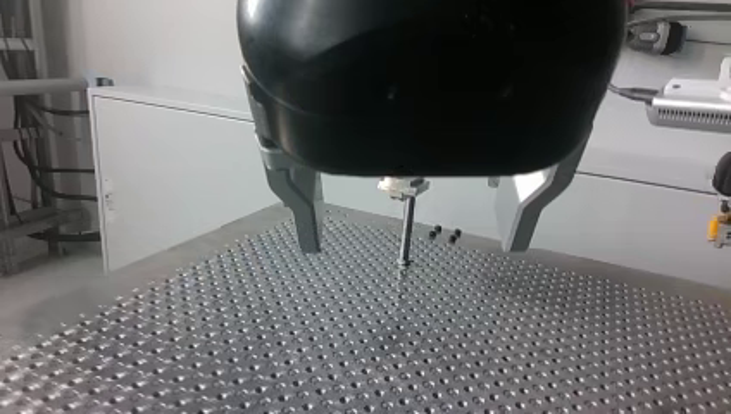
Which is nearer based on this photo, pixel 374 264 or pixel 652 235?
pixel 374 264

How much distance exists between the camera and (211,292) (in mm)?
526

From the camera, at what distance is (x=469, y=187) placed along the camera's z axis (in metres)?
1.203

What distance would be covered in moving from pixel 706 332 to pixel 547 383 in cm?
22.9

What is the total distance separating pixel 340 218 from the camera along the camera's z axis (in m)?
0.776

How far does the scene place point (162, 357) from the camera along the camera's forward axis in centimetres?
41.8

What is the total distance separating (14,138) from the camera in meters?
1.864

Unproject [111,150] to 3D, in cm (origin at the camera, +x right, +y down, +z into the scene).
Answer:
(-81.5, -22.7, 164.9)

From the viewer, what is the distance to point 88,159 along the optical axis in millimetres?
2059

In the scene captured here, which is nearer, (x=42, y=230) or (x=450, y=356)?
(x=450, y=356)

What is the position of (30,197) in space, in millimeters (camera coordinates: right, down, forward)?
(-1301, -99, 2003)

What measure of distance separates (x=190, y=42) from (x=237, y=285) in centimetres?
140.9

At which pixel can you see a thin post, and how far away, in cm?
(406, 226), 62.3 cm

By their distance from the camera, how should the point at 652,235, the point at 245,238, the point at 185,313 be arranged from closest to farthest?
the point at 185,313
the point at 245,238
the point at 652,235

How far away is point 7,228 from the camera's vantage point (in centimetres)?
189.1

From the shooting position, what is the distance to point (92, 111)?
5.374 feet

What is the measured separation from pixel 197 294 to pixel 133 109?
4.080 feet

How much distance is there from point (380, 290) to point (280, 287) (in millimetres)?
107
